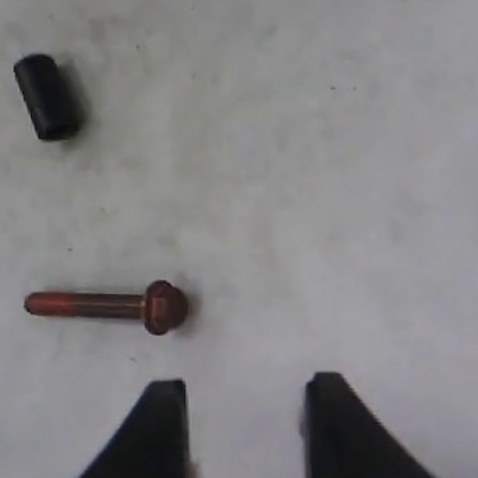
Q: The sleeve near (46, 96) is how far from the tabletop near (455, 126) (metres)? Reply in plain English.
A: The tabletop near (455, 126) and the sleeve near (46, 96) are 0.152 m apart.
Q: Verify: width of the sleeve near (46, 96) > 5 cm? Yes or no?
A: No
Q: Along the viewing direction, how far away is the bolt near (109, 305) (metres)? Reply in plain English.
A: The bolt near (109, 305) has a depth from the camera of 0.255 m.
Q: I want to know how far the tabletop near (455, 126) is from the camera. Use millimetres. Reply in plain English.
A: Relative to the camera, the tabletop near (455, 126) sits at a depth of 219 mm.
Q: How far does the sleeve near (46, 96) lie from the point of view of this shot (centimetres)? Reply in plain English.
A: From where the picture was taken, the sleeve near (46, 96) is about 26.6 cm away.
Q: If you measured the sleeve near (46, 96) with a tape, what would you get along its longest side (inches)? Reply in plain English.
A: The real-world length of the sleeve near (46, 96) comes to approximately 1.4 in.
